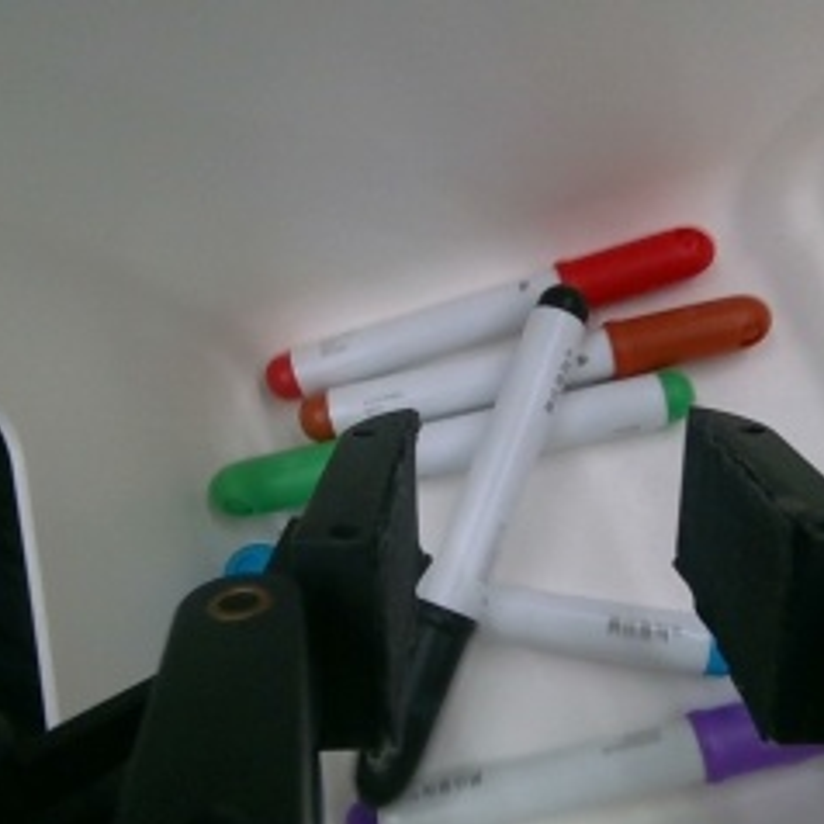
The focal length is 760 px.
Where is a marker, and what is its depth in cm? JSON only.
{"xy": [638, 268], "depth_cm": 21.7}
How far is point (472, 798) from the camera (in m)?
0.187
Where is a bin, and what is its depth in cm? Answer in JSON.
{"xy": [98, 195], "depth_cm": 15.3}
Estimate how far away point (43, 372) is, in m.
0.149
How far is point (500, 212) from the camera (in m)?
0.206
